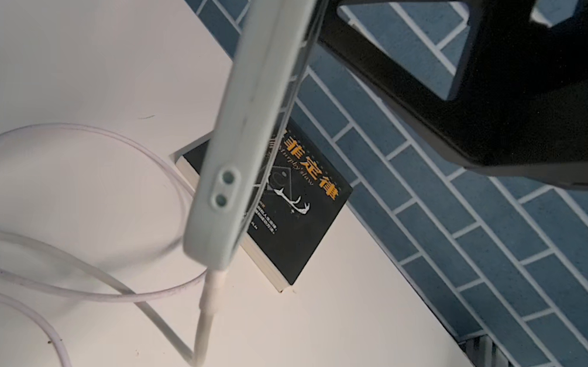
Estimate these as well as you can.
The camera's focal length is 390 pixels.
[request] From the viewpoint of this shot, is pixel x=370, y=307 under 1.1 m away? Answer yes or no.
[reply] yes
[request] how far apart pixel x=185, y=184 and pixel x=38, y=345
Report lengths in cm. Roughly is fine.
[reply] That's roughly 17 cm.
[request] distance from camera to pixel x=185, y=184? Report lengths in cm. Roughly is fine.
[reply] Maybe 34 cm.
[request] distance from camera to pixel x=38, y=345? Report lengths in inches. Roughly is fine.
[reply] The camera is 8 in from pixel x=38, y=345.
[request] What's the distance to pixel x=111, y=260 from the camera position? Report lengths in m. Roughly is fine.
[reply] It's roughly 0.25 m from the lens.
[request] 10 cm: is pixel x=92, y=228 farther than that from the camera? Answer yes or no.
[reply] yes
